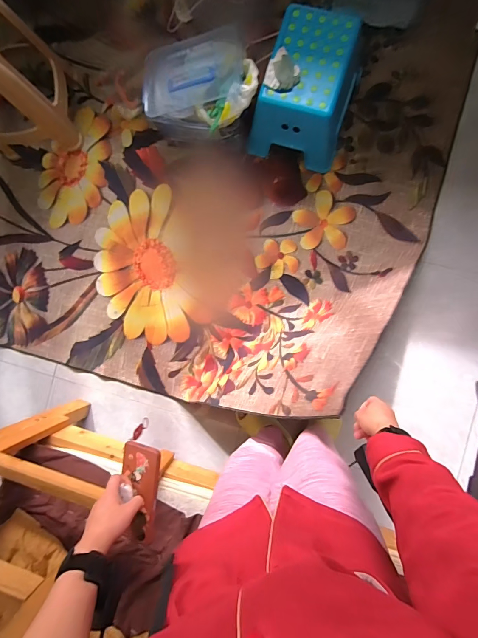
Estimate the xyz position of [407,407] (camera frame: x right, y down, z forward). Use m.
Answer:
(0.619, 0.324, 1.187)

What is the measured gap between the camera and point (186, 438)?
126.0 cm

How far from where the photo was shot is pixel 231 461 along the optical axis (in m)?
0.782

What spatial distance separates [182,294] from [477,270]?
1.079m

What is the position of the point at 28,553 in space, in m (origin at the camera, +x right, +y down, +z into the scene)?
(-0.597, 0.666, 0.917)

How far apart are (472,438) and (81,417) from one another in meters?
1.443

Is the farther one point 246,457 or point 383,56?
point 383,56

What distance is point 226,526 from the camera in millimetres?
458

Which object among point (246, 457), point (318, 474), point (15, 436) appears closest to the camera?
point (318, 474)

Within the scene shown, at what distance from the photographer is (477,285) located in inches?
45.07

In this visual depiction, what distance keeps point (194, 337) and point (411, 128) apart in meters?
1.121

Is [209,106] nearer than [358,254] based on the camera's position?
Yes

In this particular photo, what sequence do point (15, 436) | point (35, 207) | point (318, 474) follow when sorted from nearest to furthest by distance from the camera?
point (318, 474), point (15, 436), point (35, 207)

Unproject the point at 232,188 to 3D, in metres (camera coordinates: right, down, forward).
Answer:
(-0.023, -0.491, 1.215)

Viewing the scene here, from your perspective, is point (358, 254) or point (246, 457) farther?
point (358, 254)

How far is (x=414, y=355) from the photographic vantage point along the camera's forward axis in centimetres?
117.3

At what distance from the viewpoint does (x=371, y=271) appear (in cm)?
114.4

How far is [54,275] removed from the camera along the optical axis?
1.300m

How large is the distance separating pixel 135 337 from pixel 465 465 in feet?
4.211

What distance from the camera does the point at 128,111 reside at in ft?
4.160

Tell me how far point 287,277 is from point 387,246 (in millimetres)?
380

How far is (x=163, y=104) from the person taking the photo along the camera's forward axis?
106.1 cm

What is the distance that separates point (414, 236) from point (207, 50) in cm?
91.3
